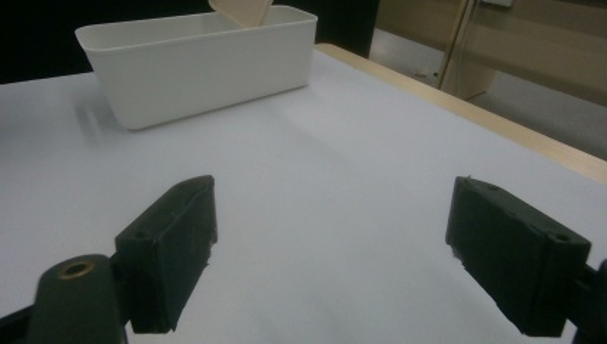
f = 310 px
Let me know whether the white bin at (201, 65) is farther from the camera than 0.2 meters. yep
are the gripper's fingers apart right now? yes, there's a wide gap between them.
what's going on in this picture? two dark gripper fingers are spread open over a white tabletop, with a long white bin sitting toward the back left.
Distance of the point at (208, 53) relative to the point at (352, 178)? 0.212 meters
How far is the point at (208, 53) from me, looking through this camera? 0.348 meters
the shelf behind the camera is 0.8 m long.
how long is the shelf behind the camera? it's 0.8 m long.
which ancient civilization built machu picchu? the inca
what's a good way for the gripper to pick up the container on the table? pinch one of its thin side walls near the rim and lift slowly so it stays level.
